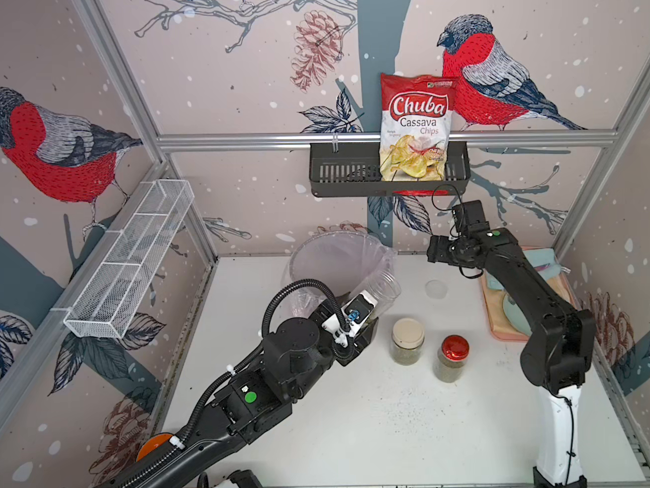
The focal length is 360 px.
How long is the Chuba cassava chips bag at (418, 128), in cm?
24.8
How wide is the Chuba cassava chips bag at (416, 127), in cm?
16.9
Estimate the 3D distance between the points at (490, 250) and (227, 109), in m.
0.736
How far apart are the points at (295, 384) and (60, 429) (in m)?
0.509
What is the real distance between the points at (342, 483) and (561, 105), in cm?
105.7
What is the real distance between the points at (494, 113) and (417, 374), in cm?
70.8
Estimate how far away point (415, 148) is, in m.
0.895
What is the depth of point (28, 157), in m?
0.622
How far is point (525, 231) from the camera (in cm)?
123.3
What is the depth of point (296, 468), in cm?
82.8
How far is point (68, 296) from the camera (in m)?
0.662
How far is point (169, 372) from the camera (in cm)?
101.7
